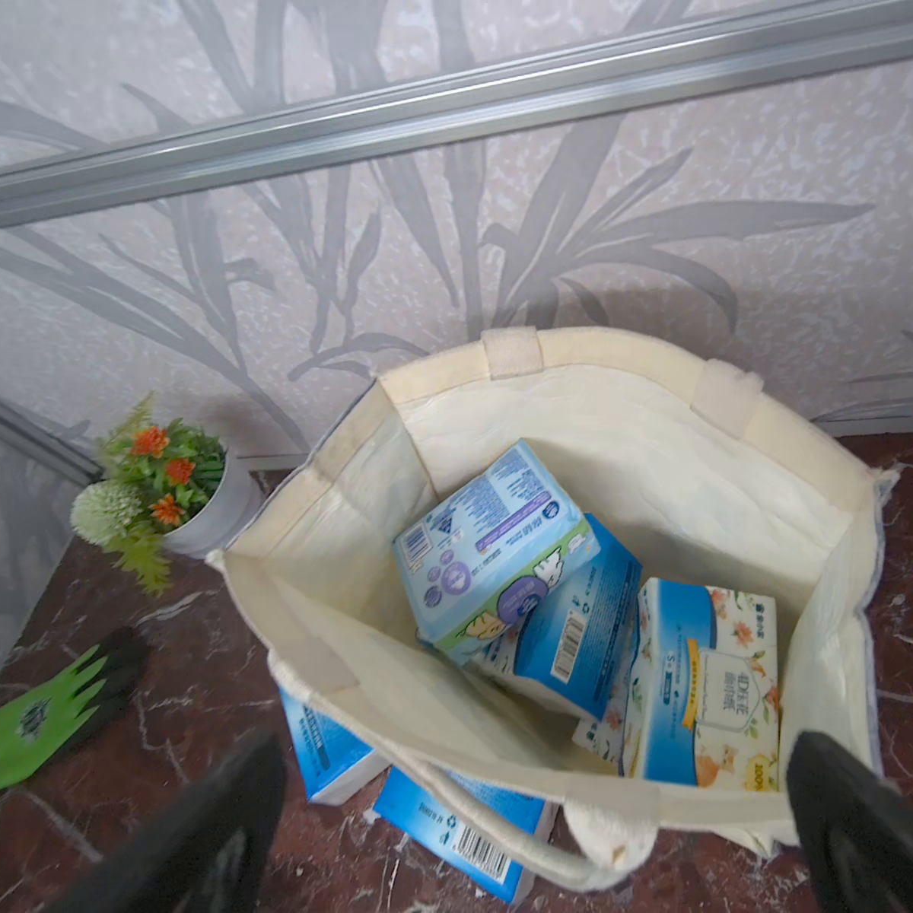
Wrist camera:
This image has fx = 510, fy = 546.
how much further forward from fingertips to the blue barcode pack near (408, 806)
0.191 meters
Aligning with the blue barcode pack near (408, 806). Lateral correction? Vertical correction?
0.102 meters left and 0.333 meters down
